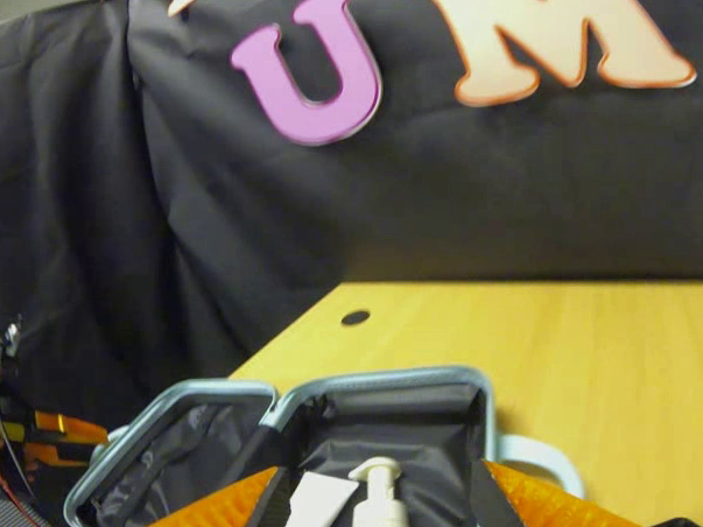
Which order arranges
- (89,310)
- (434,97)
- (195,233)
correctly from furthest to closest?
(195,233) > (89,310) > (434,97)

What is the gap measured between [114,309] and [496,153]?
946mm

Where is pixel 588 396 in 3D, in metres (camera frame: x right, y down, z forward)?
(0.266, 0.161, 0.325)

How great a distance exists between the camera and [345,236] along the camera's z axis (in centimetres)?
72.4

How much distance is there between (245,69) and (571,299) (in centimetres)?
76.2

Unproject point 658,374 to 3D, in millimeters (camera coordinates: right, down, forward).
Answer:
(359, 132, 301)

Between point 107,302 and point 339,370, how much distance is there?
67.6 cm

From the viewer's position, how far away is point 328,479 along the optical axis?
0.992 feet

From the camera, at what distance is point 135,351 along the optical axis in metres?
0.861

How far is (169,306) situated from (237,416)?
2.143 feet

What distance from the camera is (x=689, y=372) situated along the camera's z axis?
277 mm

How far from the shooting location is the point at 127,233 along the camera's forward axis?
0.841 m

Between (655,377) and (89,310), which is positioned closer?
(655,377)

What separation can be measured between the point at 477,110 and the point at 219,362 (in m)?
0.993

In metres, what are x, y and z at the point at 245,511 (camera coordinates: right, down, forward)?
(-0.039, 0.095, 0.097)

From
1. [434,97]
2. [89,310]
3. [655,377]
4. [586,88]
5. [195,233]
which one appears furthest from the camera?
[195,233]

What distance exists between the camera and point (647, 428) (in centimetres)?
24.5

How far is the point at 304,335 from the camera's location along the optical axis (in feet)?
2.301

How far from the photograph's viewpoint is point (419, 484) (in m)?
0.284

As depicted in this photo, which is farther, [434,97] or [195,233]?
[195,233]

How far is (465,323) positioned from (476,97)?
40.1cm

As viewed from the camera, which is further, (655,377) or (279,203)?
(279,203)

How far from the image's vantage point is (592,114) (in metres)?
0.398
